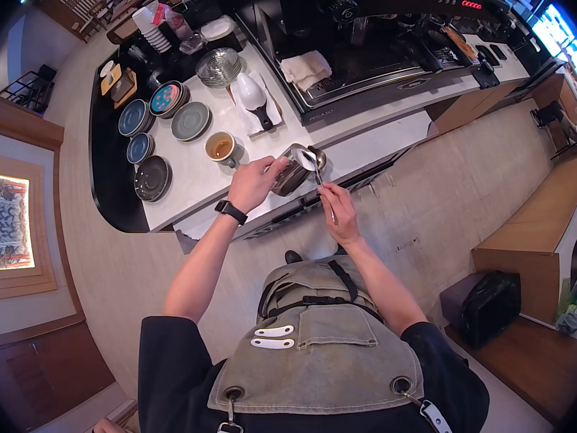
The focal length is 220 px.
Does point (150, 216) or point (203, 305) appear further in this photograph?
point (150, 216)

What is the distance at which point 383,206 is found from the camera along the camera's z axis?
4.615 ft

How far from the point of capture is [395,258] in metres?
1.37

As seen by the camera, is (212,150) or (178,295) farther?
(212,150)

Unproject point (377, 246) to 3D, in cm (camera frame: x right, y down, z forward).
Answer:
(59.3, 19.7, 139.4)

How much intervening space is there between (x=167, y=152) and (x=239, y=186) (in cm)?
41.7

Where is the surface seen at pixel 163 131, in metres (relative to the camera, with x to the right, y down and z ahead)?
(-0.425, -0.291, 0.628)

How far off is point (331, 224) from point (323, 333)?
0.24 m

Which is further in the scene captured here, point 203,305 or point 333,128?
point 333,128

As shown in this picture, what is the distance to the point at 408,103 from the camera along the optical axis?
1.875ft

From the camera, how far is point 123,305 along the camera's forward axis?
5.116 ft

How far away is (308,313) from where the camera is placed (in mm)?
367

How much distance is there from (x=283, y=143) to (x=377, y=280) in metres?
0.42

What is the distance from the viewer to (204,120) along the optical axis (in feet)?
1.99

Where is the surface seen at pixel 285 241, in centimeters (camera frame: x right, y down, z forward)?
(-2.2, 16.4, 145.7)

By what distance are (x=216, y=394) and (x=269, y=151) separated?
1.846 feet

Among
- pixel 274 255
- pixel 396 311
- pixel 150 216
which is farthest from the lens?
pixel 274 255

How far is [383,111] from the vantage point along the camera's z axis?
1.902 feet

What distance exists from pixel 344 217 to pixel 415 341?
0.942ft

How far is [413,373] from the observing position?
0.583ft

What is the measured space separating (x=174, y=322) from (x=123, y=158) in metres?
0.61

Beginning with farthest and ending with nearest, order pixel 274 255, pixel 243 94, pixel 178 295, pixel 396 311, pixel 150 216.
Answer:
pixel 274 255
pixel 150 216
pixel 243 94
pixel 396 311
pixel 178 295

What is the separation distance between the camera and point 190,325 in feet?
1.06
